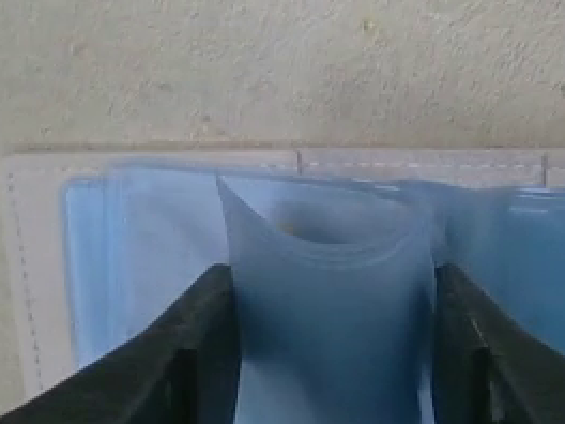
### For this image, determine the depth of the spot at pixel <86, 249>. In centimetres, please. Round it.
about 17 cm

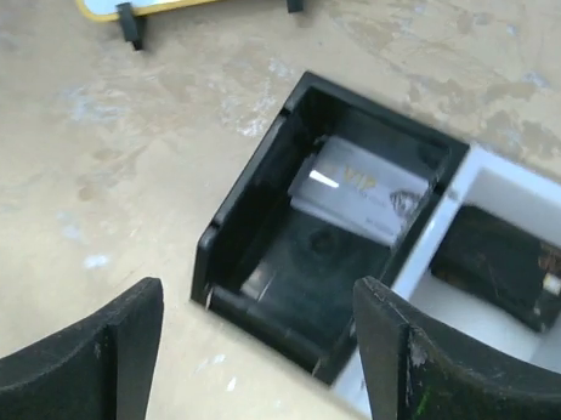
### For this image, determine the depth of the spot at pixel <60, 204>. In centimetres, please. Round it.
about 42 cm

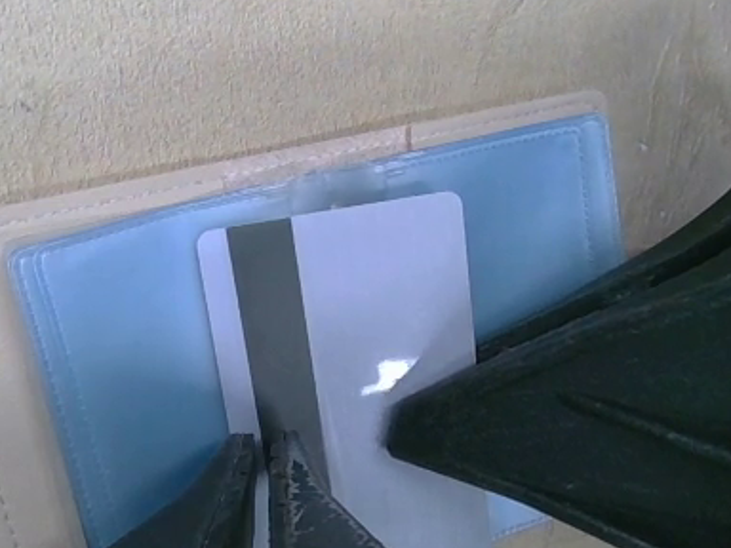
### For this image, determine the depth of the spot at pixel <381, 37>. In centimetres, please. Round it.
about 16 cm

